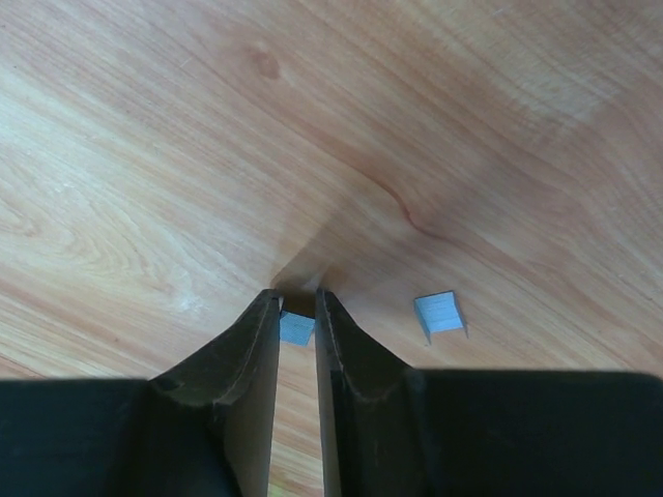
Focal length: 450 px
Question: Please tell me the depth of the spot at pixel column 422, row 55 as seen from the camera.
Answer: 9.8 centimeters

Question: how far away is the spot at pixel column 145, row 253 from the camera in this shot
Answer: 14.5 centimeters

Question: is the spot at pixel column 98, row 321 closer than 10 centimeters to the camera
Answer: No

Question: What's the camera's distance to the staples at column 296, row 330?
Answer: 15.6 centimeters

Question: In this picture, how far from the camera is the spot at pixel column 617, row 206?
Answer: 11.7 centimeters

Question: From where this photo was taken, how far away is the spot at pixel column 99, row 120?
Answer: 11.4 centimeters

